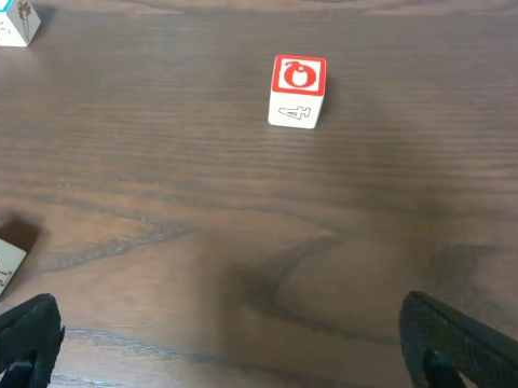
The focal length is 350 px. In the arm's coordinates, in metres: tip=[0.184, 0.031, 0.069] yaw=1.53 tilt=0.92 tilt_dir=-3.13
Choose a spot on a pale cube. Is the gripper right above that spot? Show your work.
Pale cube: pixel (8, 19)
Where the gripper would land: (236, 346)
Gap right in the image ≈ -0.161 m
Gap up in the image ≈ 0.213 m
Image right, in the arm's axes = (cos(yaw), sin(yaw)) = (cos(1.53), sin(1.53)) = (0.041, 0.999)
Image up, in the arm's axes = (-sin(yaw), cos(yaw)) = (-0.999, 0.041)
Move = gap right · image right + gap up · image up = -0.161 · (0.041, 0.999) + 0.213 · (-0.999, 0.041) = (-0.219, -0.152) m
New position = tip + move = (0.184, 0.031) + (-0.219, -0.152) = (-0.035, -0.121) m
Length of the move = √((-0.219)² + (-0.152)²) = 0.267 m
Lined up (within 0.02 m)? 0.267 ≥ 0.02, so no
